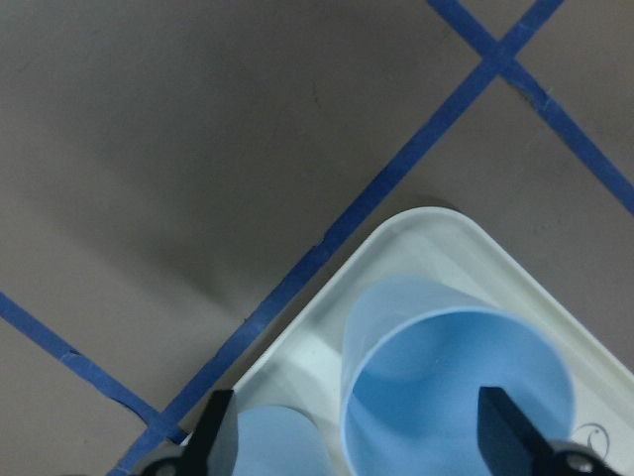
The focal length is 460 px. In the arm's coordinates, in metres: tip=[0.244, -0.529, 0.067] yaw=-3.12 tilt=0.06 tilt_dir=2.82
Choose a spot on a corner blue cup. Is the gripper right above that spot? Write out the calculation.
Corner blue cup: at (423, 344)
Where the gripper would land: (342, 354)
Gap right in the picture ≈ 0.040 m
Gap up in the picture ≈ -0.002 m
Picture right, in the arm's axes = (cos(yaw), sin(yaw)) = (cos(-3.12), sin(-3.12)) = (-1.000, -0.022)
Picture up, in the arm's axes = (-sin(yaw), cos(yaw)) = (0.022, -1.000)
Move = gap right · picture right + gap up · picture up = 0.040 · (-1.000, -0.022) + (-0.002) · (0.022, -1.000) = (-0.040, 0.001) m
Target = tip + move = (0.244, -0.529) + (-0.040, 0.001) = (0.204, -0.528) m
Distance to move = √((-0.040)² + 0.001²) = 0.040 m
Lined up (within 0.02 m)? 0.040 ≥ 0.02, so no
